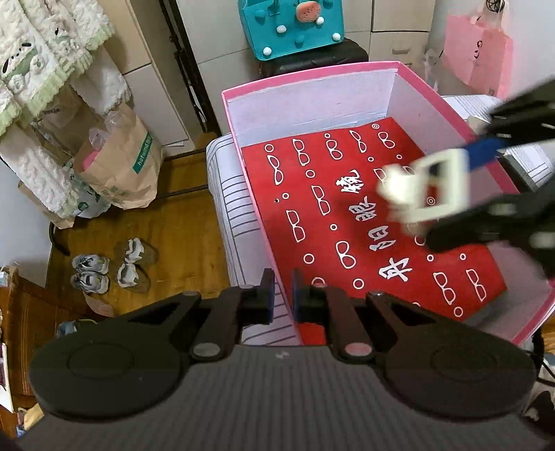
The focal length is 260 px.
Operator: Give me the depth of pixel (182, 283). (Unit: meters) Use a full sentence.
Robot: From where the picture was taken, pixel (182, 283) is about 0.926 meters away.
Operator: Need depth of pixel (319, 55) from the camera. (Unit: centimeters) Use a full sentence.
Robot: The camera sees pixel (319, 55) at a depth of 69.1 centimeters.
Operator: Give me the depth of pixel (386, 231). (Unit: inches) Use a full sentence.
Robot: The distance between the lens and pixel (386, 231) is 9.2 inches.
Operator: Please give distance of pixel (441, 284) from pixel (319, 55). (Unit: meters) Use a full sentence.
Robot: The distance from pixel (441, 284) to pixel (319, 55) is 0.743 meters.
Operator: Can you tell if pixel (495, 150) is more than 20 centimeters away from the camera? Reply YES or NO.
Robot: NO.
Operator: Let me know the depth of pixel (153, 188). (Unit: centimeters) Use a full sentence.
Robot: The estimated depth of pixel (153, 188) from the camera is 91.1 centimeters.
